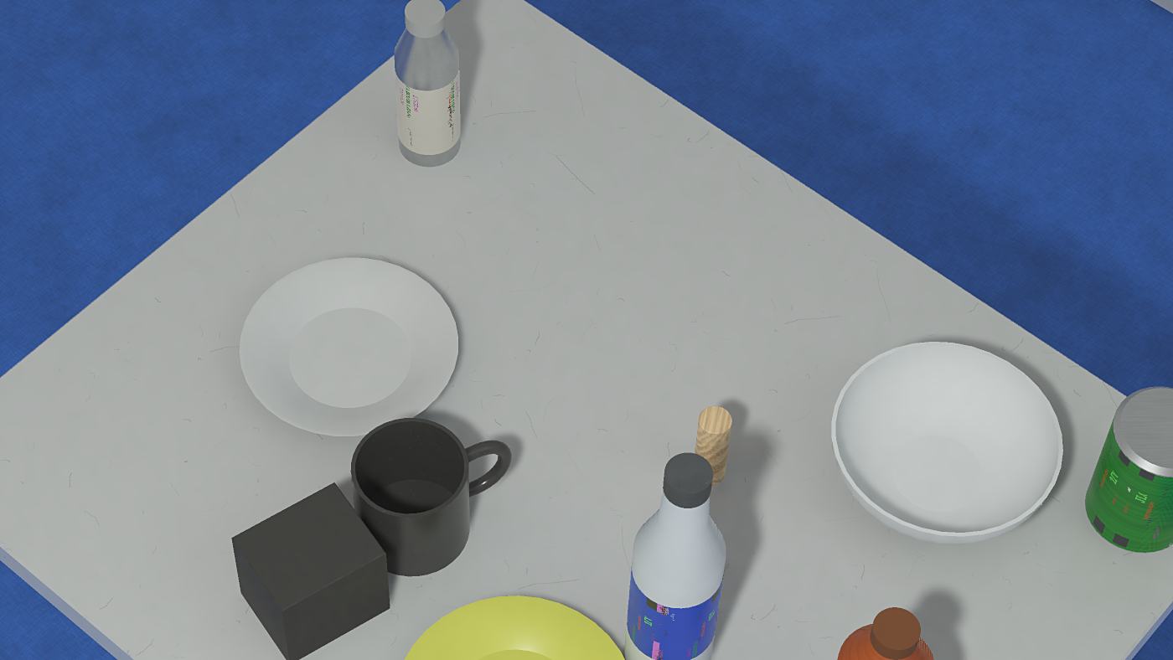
> Say whether the mug at (420, 482) is located less than 1 metre from the camera that shot this.
No.
> Estimate the camera's range to the cylinder at (714, 439). (Unit: m) Answer in a sentence.
It's about 1.7 metres away.
> From this vantage point, how far off is the bottle at (677, 569) in m? Answer in a sentence.
Its depth is about 1.6 metres.
> Which of the two, the box at (312, 572) or the point at (1004, 310), is further from the camera? Answer in a sentence.
The point at (1004, 310) is the farther one.
